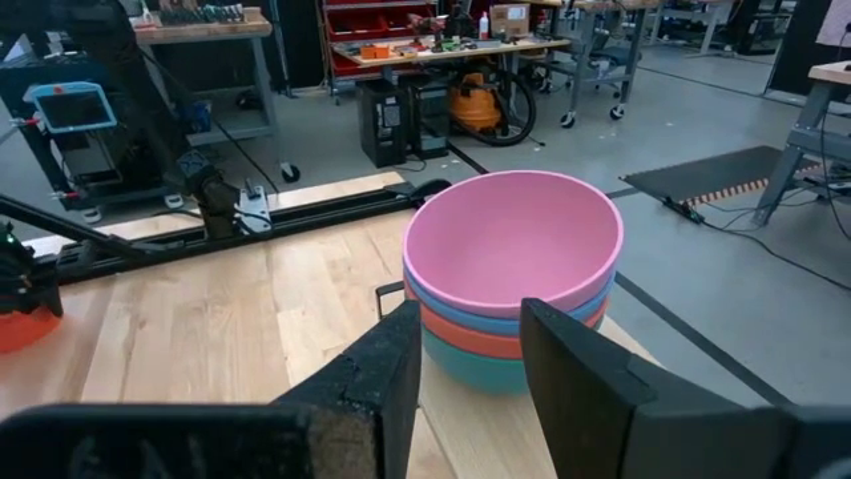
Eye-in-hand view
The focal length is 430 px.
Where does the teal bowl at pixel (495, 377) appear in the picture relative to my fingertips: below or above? Below
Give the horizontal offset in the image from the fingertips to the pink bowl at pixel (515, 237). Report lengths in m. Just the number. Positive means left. -0.061
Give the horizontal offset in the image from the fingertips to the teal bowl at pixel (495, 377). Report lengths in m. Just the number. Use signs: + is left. -0.034
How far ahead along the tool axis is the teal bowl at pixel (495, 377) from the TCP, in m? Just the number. 0.137
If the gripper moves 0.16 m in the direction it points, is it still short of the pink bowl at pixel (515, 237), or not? Yes
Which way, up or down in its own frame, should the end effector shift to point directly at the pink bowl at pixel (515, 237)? down
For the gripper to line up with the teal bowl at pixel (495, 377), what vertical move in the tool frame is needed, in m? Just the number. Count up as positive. -0.125
